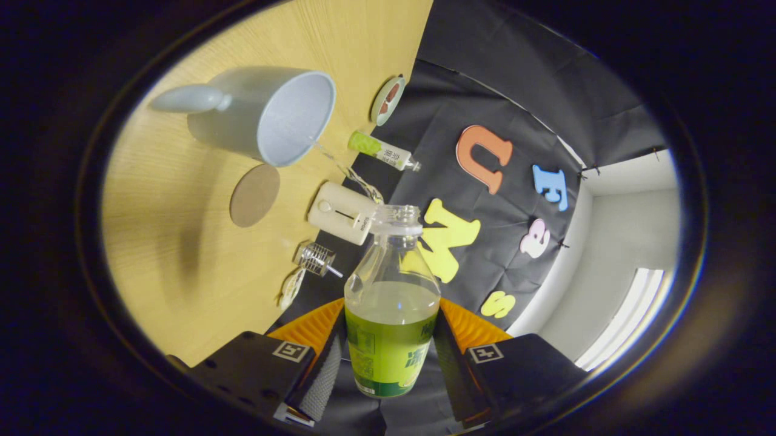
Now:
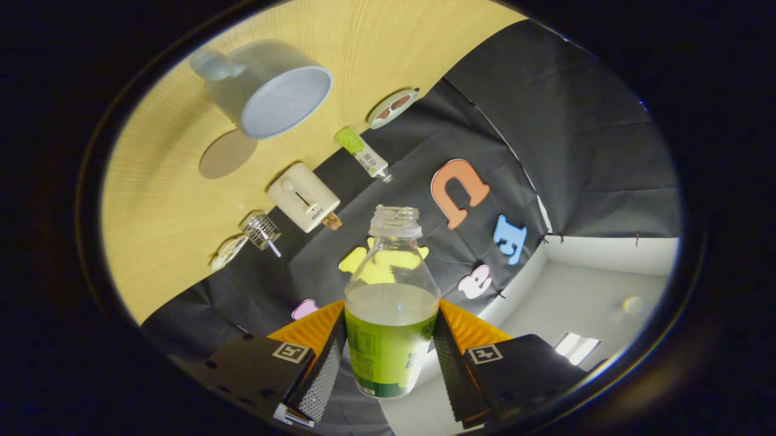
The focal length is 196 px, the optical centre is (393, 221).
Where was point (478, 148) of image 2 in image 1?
[483, 109]
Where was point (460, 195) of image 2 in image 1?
[488, 159]
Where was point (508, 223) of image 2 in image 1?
[544, 170]
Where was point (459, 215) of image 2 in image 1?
[496, 178]
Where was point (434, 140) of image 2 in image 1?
[440, 116]
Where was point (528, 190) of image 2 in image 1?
[546, 134]
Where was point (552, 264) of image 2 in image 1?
[599, 199]
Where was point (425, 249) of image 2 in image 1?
[476, 222]
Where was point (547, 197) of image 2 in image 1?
[566, 134]
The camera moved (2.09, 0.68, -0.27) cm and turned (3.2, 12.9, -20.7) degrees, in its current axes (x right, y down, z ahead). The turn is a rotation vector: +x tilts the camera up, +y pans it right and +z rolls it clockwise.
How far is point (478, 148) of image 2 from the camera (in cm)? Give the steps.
In image 1: (483, 109)
Lens distortion: too large to triangulate
Depth by eye ≈ 86.7 cm
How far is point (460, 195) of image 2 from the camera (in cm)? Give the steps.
In image 1: (488, 159)
Lens distortion: too large to triangulate
Depth by eye ≈ 90.4 cm
